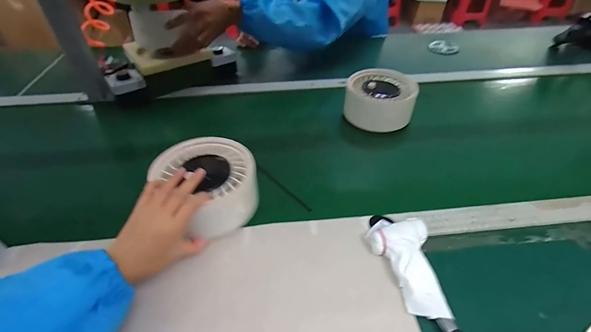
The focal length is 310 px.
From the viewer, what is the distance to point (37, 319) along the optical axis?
27.8 cm

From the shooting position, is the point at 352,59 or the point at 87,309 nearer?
the point at 87,309

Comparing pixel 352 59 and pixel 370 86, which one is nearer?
pixel 370 86

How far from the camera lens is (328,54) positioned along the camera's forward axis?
100.9 cm

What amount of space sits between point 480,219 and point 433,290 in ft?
0.554

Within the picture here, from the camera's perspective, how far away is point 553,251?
1.370 feet

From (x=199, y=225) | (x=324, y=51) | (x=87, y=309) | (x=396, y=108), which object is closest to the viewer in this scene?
(x=87, y=309)

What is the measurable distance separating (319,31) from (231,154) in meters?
0.524

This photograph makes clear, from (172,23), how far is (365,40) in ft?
2.063

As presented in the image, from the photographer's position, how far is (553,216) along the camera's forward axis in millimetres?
461

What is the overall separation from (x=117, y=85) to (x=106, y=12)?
18.14 inches

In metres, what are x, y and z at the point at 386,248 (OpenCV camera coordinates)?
(0.118, 0.106, 0.397)

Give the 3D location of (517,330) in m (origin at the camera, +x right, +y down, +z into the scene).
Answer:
(0.248, 0.183, 0.343)

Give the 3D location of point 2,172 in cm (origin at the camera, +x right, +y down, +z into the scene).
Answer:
(-54.7, 1.1, 57.5)

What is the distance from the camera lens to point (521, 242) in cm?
42.9

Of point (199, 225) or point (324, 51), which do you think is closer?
point (199, 225)

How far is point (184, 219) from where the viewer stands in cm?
36.2

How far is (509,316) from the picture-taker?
355 millimetres

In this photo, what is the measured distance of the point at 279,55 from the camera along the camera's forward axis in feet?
3.356

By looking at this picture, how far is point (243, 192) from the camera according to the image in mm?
419

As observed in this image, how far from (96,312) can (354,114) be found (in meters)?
0.529

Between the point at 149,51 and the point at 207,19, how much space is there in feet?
0.685

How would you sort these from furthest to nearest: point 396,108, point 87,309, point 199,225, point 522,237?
point 396,108 > point 522,237 > point 199,225 > point 87,309
